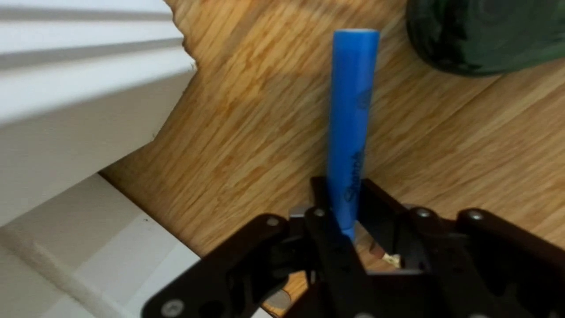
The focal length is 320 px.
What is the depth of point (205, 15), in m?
0.150
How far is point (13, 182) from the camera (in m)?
0.095
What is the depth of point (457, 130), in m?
0.146
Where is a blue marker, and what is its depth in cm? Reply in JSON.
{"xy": [355, 41], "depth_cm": 11.9}
